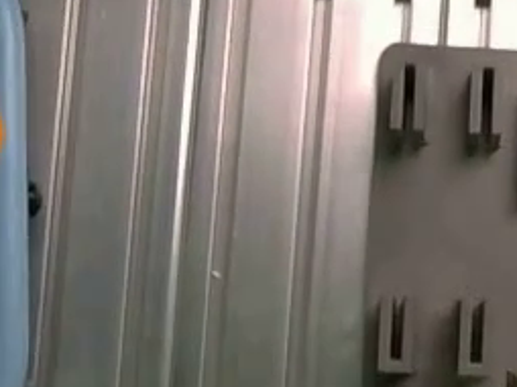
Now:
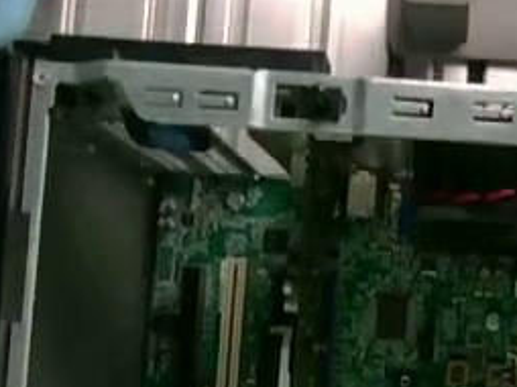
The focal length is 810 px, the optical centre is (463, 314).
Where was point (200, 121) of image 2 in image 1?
out of view
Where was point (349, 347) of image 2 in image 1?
out of view
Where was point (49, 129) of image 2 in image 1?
out of view
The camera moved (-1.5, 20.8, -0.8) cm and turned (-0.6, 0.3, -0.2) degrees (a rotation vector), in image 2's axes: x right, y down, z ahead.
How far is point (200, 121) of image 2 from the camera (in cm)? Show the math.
Same point in image 1: out of view, so can't triangulate
Depth ≈ 22.0 cm
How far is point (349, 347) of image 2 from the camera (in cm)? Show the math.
Same point in image 1: out of view, so can't triangulate
Depth ≈ 37.6 cm
